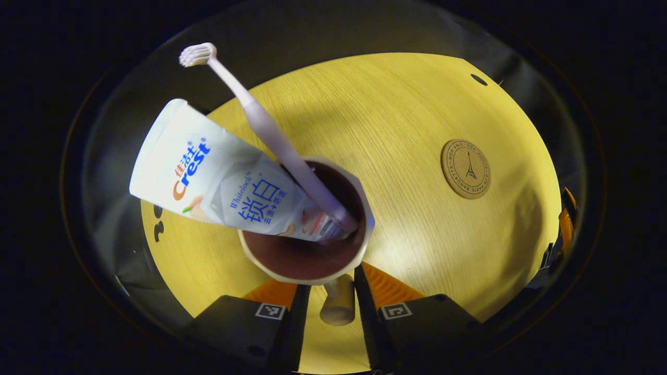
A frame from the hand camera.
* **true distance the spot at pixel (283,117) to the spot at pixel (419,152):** 191 mm
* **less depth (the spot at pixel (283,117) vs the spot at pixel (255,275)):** the spot at pixel (255,275)
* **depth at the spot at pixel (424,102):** 197 mm
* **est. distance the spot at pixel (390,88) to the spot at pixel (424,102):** 60 mm
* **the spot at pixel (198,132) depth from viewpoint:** 42 mm
